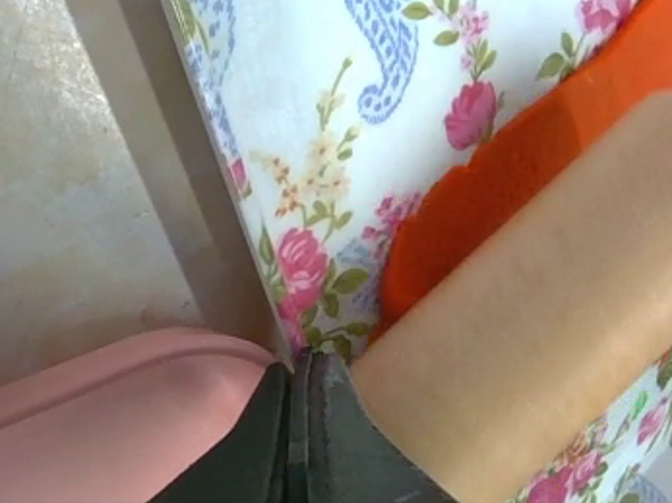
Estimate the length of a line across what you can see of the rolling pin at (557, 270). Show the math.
Physical span ≈ 3.8 cm
Edge pixels: (509, 219), (647, 365)
Apparent span = √((647 − 509)² + (365 − 219)²) = 201 px
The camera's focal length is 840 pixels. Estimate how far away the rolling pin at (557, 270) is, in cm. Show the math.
Depth = focal length × physical span ÷ apparent span = 840 × 3.8 ÷ 201 = 15.9 cm
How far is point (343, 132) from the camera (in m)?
0.158
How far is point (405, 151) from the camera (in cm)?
17.0
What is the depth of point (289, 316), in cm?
16.1
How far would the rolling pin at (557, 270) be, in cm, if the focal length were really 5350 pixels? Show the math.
Depth = focal length × physical span ÷ apparent span = 5350 × 3.8 ÷ 201 = 101.1 cm
